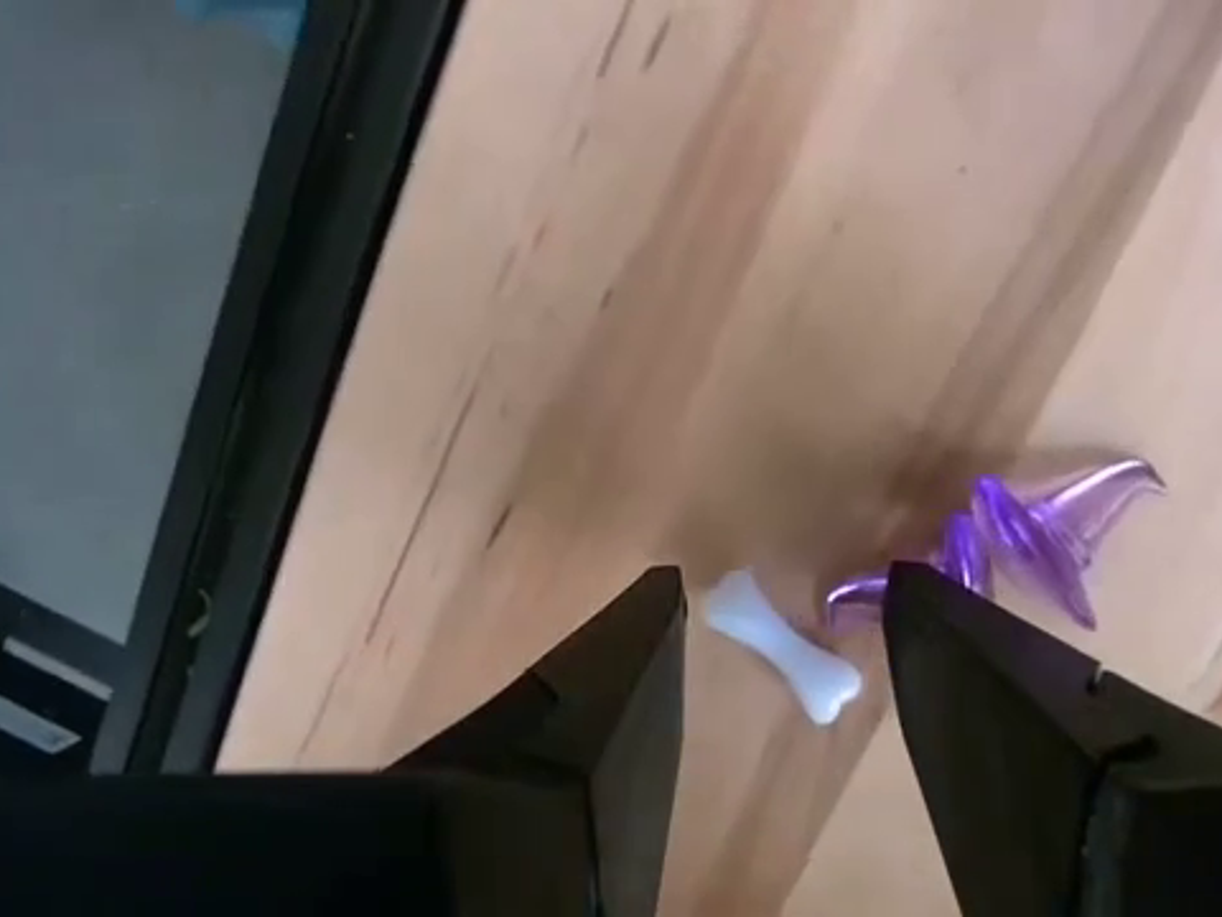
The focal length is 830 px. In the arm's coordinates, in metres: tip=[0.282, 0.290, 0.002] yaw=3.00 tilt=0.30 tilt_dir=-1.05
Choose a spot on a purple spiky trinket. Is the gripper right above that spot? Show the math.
Purple spiky trinket: pixel (1024, 538)
Where the gripper would land: (805, 582)
Offset right in the image ≈ 0.029 m
Offset up in the image ≈ 0.007 m
Image right, in the arm's axes = (cos(yaw), sin(yaw)) = (cos(3.00), sin(3.00)) = (-0.990, 0.141)
Image up, in the arm's axes = (-sin(yaw), cos(yaw)) = (-0.141, -0.990)
Move = offset right · image right + offset up · image up = 0.029 · (-0.990, 0.141) + 0.007 · (-0.141, -0.990) = (-0.030, -0.003) m
Target = tip + move = (0.282, 0.290) + (-0.030, -0.003) = (0.252, 0.287) m
Length of the move = √((-0.030)² + (-0.003)²) = 0.030 m
Lined up (within 0.02 m)? 0.030 ≥ 0.02, so no
